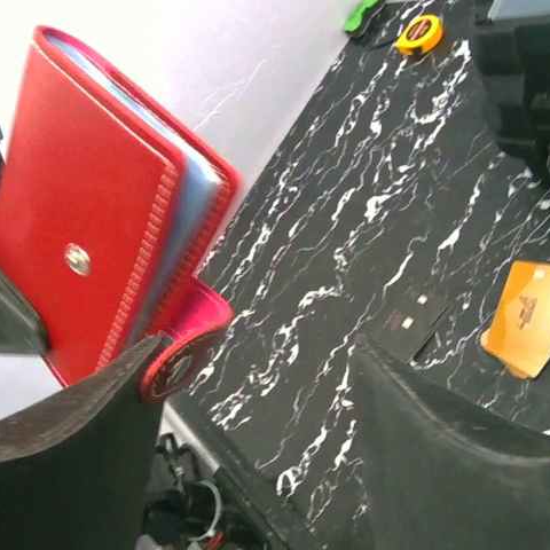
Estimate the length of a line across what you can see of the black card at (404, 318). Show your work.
Real span: about 6.1 cm
Opposite edges: (386, 306), (430, 336)
Span in pixels = sqrt((430 - 386)^2 + (336 - 306)^2) = 53 px
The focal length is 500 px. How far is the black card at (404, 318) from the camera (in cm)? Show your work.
Depth = focal length * real span / span in pixels = 500 * 6.1 / 53 = 57.5 cm
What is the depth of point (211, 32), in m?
0.720
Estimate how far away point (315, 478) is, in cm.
53.7
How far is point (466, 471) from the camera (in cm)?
6.2
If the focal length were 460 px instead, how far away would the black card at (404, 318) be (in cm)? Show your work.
Depth = focal length * real span / span in pixels = 460 * 6.1 / 53 = 52.9 cm
